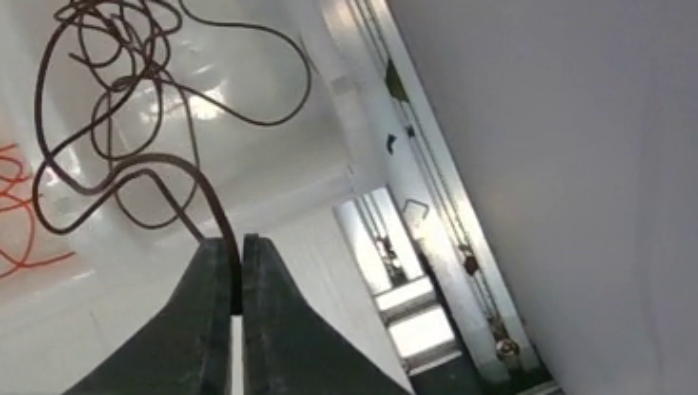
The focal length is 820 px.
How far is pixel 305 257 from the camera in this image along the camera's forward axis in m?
0.416

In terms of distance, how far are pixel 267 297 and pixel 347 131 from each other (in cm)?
22.1

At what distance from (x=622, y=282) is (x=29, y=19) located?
28.6cm

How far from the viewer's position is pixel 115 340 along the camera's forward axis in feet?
1.375

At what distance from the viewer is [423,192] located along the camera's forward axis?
17.12 inches

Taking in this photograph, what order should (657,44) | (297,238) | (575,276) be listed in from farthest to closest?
(297,238) → (575,276) → (657,44)

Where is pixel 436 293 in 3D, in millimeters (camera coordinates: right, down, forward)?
(45, 51, 452)

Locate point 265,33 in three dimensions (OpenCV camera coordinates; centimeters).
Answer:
(-4.0, -7.8, 38.2)

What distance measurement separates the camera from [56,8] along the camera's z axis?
37.1cm

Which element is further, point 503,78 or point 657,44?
point 503,78

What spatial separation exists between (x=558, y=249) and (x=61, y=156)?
19.1 centimetres

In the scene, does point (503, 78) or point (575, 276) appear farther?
point (575, 276)

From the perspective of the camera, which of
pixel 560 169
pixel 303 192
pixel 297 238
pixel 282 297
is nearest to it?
pixel 282 297

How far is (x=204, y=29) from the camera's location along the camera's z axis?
1.246 feet

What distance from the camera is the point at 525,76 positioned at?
0.229 meters

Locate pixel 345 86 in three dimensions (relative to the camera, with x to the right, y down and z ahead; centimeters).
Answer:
(-0.2, -4.4, 32.2)

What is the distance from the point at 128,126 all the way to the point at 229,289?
0.957 feet

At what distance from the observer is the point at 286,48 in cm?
38.5

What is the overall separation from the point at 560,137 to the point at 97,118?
23.7cm

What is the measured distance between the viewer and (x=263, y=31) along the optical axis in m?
0.382

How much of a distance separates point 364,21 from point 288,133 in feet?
0.225

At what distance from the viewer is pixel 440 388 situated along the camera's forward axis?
1.514 feet

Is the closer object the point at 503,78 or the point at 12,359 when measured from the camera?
the point at 503,78
